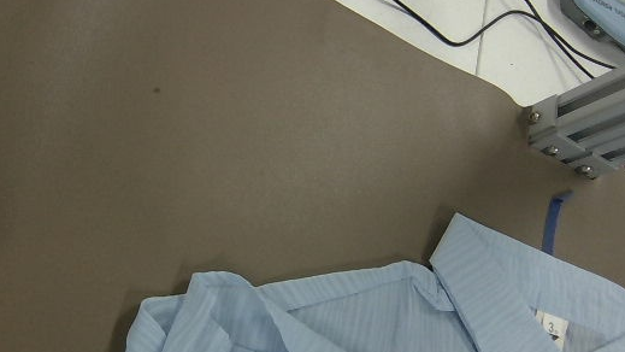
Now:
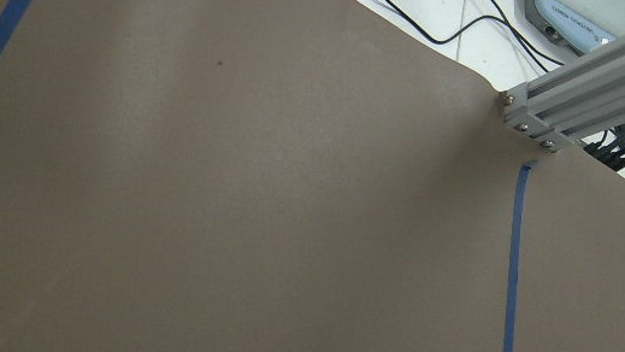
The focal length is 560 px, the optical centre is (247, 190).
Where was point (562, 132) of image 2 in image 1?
[603, 155]
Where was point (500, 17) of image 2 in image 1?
[530, 12]
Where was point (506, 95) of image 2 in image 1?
[531, 112]
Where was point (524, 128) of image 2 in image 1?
[554, 152]
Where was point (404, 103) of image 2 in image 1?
[399, 127]
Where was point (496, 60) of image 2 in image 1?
[526, 62]
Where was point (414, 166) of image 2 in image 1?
[412, 207]
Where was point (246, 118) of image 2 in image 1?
[189, 158]
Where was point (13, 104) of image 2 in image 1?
out of view
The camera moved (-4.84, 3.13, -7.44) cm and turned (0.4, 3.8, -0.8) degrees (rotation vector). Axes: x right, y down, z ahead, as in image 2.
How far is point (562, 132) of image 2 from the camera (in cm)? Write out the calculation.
In image 1: (603, 155)
Lens distortion: small
Without the rotation = (603, 155) rotated by (-0.4, -3.8, 0.8) degrees = (553, 165)
Shift in y = 165 - 132 = 33 px
Pixels from centre = 165 - 190 = -25 px
Depth = (focal length * move down - pixels from centre * move ahead) / shift = (560 * 3.13 - (-25) * (-7.44)) / 33 = (1752.8 - 186) / 33 = 1566.8 / 33 = 47.5 cm
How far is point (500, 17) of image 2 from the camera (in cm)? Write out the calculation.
In image 1: (530, 12)
Lens distortion: small
Without the rotation = (530, 12) rotated by (-0.4, -3.8, 0.8) degrees = (487, 25)
Shift in x = 487 - 500 = -13 px
Pixels from centre = 487 - 247 = 240 px
Depth = (focal length * move right - pixels from centre * move ahead) / shift = (560 * (-4.84) - 240 * (-7.44)) / (-13) = (-2710.4 - (-1785.6)) / (-13) = -924.8 / (-13) = 71.1 cm
